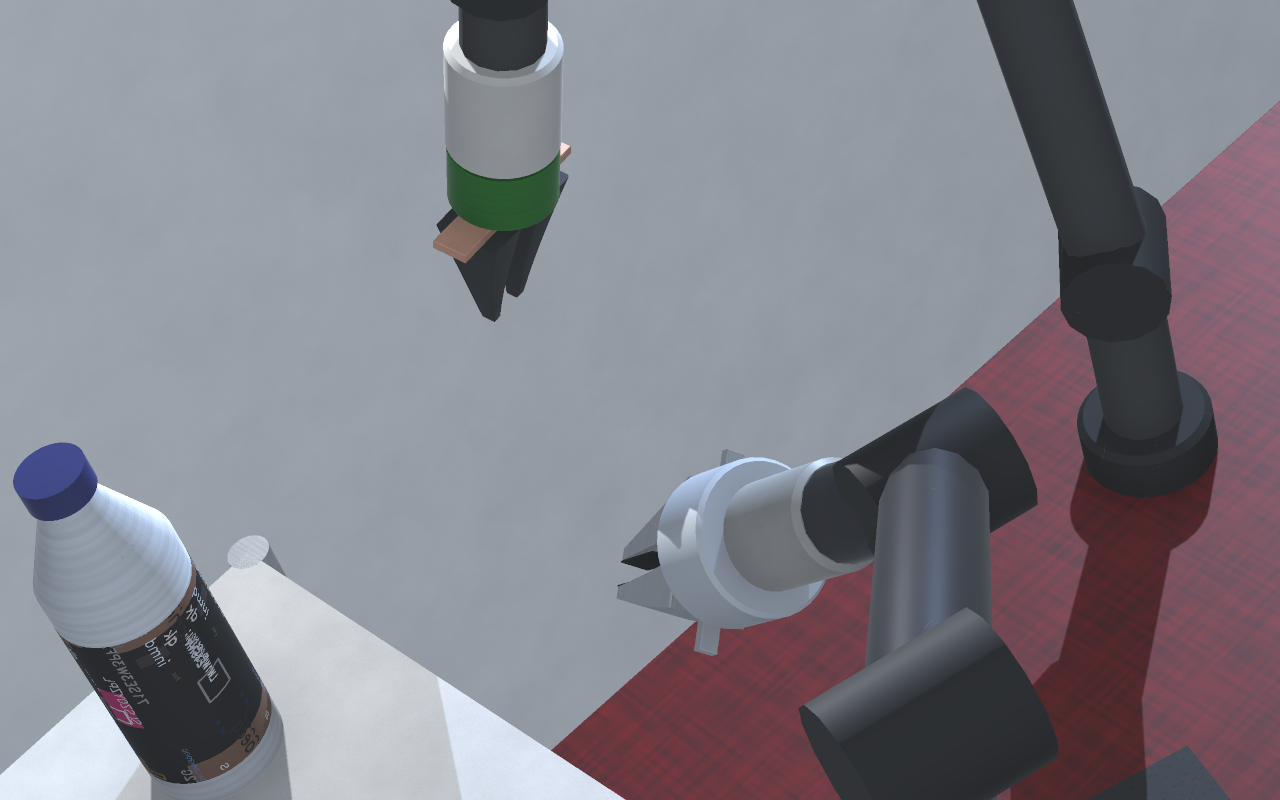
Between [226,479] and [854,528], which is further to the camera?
[226,479]

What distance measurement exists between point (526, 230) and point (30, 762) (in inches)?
17.40

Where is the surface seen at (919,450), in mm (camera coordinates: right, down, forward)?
(121, 22, 1195)

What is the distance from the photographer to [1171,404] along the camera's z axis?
1.56 m

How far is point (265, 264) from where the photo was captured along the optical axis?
64.13 inches

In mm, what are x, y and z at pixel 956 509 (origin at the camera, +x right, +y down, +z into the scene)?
(129, 45, 1123)

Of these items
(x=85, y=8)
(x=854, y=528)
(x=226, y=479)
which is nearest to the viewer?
(x=854, y=528)

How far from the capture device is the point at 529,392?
71.75 inches

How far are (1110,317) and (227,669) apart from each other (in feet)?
1.85

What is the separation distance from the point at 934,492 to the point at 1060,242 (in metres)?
0.40

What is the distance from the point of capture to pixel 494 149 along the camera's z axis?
143.1cm

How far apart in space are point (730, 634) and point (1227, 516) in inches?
11.44

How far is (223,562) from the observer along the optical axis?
1.71 meters

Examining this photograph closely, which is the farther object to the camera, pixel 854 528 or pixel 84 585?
pixel 854 528

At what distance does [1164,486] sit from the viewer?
1.57m

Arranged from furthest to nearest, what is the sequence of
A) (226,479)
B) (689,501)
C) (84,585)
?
(226,479)
(689,501)
(84,585)

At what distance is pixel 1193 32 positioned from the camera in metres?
2.15

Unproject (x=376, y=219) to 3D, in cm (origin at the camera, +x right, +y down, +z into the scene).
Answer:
(-16.0, -11.0, 167.2)

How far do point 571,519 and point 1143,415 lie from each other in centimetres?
48.7

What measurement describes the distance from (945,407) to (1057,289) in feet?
3.22

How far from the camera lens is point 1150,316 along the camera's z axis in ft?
4.87

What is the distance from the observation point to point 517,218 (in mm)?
1470

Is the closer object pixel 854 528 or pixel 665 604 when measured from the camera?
pixel 854 528
